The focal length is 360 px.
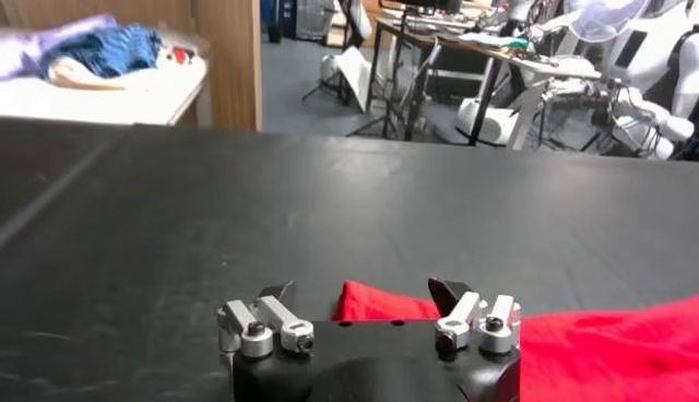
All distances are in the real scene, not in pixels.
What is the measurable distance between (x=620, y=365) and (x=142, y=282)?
14.24 inches

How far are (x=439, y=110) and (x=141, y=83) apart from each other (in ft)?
10.563

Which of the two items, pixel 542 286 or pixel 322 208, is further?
pixel 322 208

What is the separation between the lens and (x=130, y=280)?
0.282 m

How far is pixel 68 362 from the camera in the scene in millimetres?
222

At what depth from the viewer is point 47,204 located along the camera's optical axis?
347mm

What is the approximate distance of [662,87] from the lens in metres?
1.668

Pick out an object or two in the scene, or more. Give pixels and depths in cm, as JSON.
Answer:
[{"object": "shirt", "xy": [612, 350], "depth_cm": 25.8}]

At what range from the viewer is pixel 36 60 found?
626mm

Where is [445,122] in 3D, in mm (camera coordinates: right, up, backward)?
(858, 716, -3240)

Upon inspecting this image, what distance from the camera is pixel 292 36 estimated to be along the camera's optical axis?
593.7 cm

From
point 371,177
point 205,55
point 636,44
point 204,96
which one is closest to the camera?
point 371,177

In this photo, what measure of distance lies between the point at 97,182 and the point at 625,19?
6.043 feet

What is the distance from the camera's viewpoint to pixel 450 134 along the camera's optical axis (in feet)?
9.897

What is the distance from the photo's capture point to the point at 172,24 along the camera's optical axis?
3.810 feet

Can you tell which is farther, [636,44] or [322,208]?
[636,44]

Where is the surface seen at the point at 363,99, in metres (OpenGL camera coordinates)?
(0.117, 0.918, -3.227)

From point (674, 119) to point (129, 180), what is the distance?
2.091 meters
